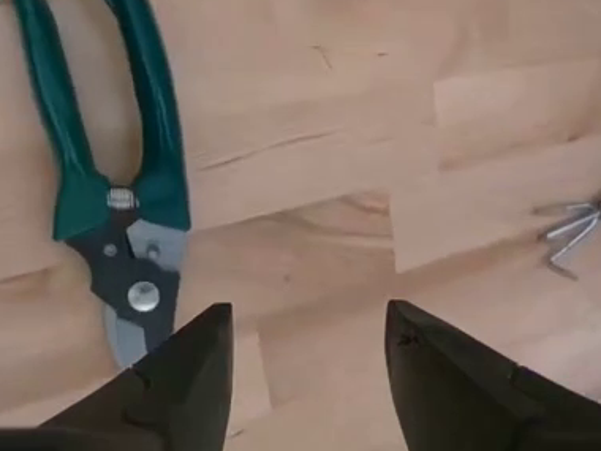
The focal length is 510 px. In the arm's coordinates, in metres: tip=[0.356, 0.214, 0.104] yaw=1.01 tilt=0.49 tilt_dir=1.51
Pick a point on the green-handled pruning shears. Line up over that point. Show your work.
Green-handled pruning shears: at (163, 170)
Where the gripper would land: (184, 252)
Error right in the picture ~ -0.009 m
Error up in the picture ~ 0.032 m
Picture right, in the arm's axes = (cos(yaw), sin(yaw)) = (cos(1.01), sin(1.01)) = (0.532, 0.847)
Picture up, in the arm's axes = (-sin(yaw), cos(yaw)) = (-0.847, 0.532)
Move = error right * picture right + error up * picture up = -0.009 * (0.532, 0.847) + 0.032 * (-0.847, 0.532) = (-0.032, 0.009) m
Target = tip + move = (0.356, 0.214) + (-0.032, 0.009) = (0.324, 0.223) m
Distance to move = sqrt((-0.032)**2 + 0.009**2) = 0.033 m
Lined up already (within 0.02 m)? 0.033 >= 0.02, so no
